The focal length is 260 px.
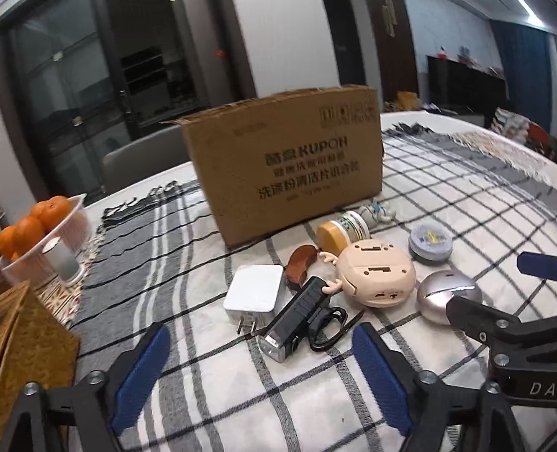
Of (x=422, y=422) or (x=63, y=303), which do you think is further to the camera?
(x=63, y=303)

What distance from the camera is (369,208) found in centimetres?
28.2

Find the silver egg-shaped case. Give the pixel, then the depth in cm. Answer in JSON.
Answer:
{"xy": [441, 295], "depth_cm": 16.4}

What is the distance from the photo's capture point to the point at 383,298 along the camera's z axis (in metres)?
0.18

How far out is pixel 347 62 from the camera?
9.127ft

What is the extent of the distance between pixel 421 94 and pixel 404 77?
1.206ft

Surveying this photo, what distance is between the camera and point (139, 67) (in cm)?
230.5

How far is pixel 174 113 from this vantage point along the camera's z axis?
2.77 metres

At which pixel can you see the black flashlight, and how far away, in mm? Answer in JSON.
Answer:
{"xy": [297, 318], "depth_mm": 175}

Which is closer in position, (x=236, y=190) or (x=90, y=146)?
(x=236, y=190)

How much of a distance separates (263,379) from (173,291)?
14.6 cm

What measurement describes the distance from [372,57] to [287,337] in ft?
10.55

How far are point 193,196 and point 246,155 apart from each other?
243 millimetres

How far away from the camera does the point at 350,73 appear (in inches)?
112.26

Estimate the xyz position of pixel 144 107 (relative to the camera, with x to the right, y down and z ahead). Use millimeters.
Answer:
(-1586, -1509, 2606)

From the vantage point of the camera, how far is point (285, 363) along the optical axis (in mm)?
171

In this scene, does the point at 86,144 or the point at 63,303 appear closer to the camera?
the point at 63,303

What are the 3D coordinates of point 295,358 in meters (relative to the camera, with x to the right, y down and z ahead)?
(0.014, 0.098, 0.174)

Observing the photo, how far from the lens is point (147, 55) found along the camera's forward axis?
7.443ft
